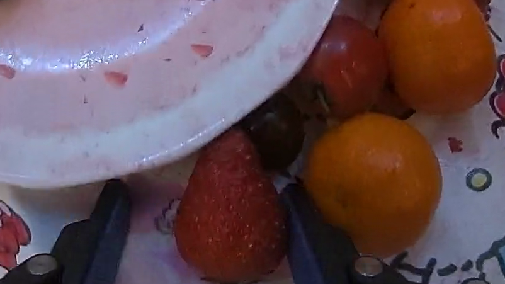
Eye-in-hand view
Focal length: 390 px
Question: If this photo were rotated a quarter turn clockwise, which part would the plate at [157, 14] end up in, top or bottom?
Answer: Top.

Question: Which side of centre, left or right, is the only one the part of the plate at [157, 14] is present in?
Answer: Left.

